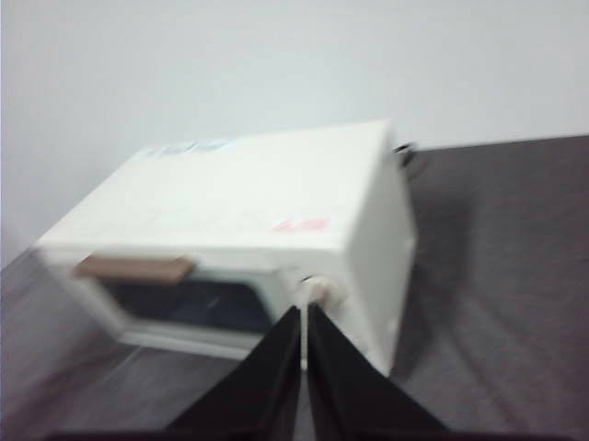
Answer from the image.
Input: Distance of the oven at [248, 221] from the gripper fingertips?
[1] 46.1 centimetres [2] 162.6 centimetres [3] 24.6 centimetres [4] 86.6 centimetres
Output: 3
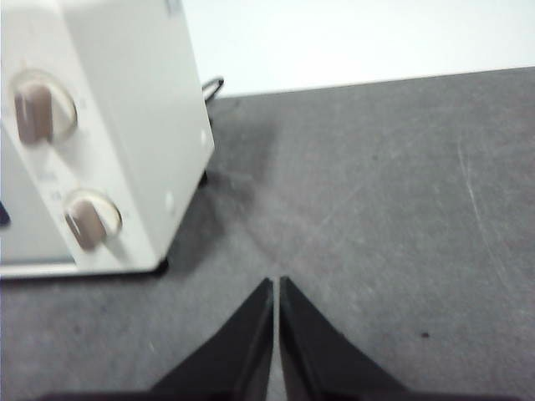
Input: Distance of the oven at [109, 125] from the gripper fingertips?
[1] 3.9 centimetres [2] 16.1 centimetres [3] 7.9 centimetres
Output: 2
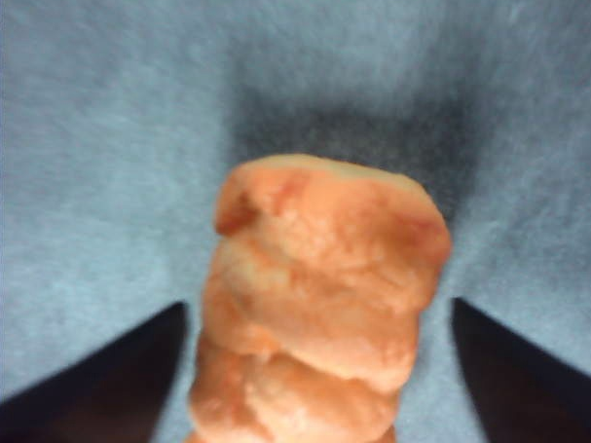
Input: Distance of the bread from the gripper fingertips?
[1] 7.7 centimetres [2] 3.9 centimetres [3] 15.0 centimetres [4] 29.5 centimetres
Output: 2
